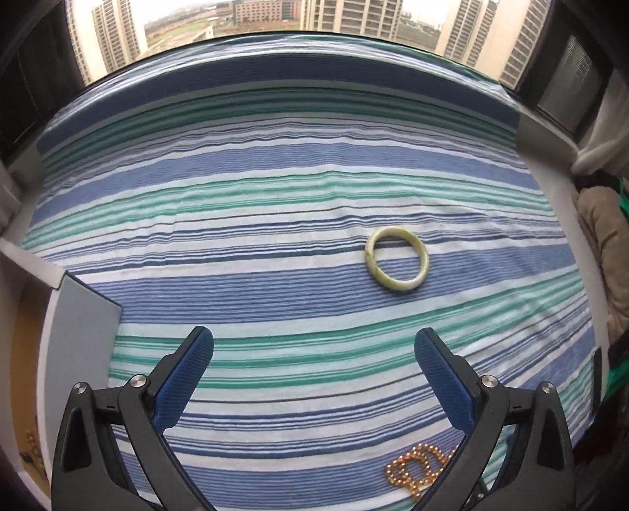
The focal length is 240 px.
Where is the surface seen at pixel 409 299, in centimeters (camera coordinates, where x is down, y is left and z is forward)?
(3.8, -9.6, 22.7)

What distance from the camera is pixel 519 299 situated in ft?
0.764

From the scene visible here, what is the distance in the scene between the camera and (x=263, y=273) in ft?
0.748

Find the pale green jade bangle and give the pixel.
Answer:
(396, 260)

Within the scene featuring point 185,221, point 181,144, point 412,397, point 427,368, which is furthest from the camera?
point 181,144

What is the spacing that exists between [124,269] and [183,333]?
111 millimetres

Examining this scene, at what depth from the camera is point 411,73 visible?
0.318 m

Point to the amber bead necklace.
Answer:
(417, 472)

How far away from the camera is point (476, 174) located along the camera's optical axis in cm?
33.1

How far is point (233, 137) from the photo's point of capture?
0.314m

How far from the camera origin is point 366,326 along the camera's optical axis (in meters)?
0.213

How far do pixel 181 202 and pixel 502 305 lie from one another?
414 mm

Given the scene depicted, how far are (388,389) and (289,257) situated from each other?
15.8cm

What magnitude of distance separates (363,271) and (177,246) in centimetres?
19.6

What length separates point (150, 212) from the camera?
0.248 meters

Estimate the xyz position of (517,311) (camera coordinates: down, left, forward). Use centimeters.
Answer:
(6.5, -26.6, 22.6)

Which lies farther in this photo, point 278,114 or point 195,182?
point 278,114

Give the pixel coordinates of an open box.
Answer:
(83, 334)

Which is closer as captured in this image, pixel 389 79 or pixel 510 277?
pixel 510 277

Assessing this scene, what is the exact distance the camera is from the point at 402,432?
6.66 inches
